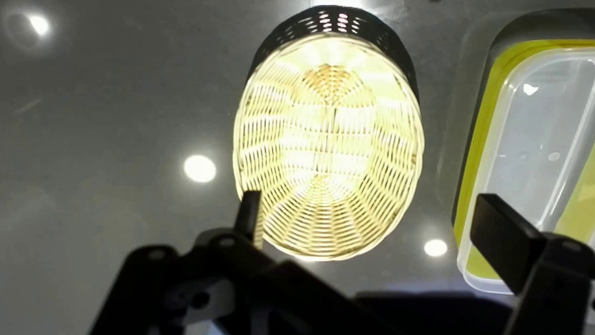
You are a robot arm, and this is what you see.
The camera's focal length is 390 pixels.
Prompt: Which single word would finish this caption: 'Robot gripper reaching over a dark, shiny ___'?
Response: Surface

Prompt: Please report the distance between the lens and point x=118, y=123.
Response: 41.4 centimeters.

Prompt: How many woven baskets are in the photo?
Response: Just one

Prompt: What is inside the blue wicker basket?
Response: The wicker basket is pale cream, not blue, and looks empty.

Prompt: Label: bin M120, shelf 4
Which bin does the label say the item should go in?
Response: The item should go in bin M120.

